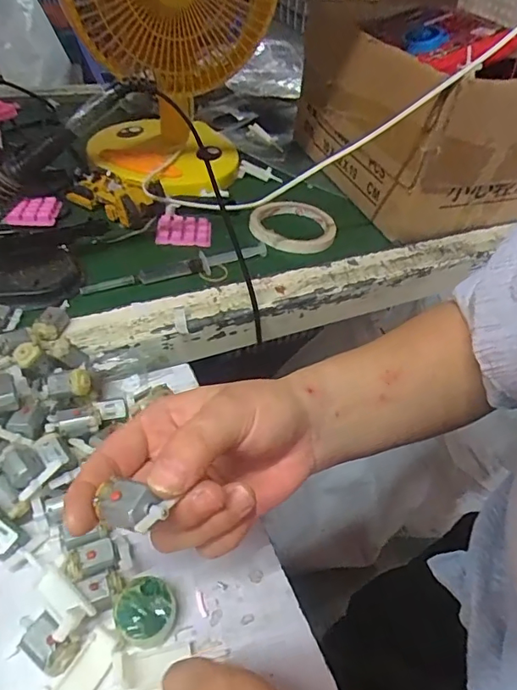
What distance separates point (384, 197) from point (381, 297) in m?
0.133

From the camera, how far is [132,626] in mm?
271

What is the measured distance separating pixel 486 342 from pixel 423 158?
0.882 ft

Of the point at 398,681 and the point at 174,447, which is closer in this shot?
the point at 174,447

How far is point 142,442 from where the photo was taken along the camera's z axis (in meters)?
0.248

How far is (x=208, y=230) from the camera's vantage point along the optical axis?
56.2cm

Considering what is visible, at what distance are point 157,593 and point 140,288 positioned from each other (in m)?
0.292

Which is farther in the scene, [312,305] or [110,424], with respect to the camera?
[312,305]

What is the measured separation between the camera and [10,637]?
0.276 meters

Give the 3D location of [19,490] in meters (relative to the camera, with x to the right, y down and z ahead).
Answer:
(-0.146, 0.089, 0.308)

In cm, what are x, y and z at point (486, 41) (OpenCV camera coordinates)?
(26.5, -35.3, 58.5)

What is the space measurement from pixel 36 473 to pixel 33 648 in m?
0.095

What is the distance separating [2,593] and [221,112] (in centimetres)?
67.6

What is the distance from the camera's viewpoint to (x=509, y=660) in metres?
0.297

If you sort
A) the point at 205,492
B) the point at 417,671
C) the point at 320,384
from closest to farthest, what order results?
1. the point at 205,492
2. the point at 320,384
3. the point at 417,671

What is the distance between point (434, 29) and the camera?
2.042 feet

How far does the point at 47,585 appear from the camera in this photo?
0.283 m

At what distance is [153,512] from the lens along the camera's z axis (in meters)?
0.204

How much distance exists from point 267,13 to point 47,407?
0.475 meters

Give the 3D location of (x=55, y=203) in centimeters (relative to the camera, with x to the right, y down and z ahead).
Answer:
(-22.9, -16.0, 56.8)

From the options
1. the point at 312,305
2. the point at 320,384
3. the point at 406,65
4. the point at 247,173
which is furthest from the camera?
the point at 247,173

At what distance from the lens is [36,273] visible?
477 mm

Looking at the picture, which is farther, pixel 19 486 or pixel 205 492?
pixel 19 486
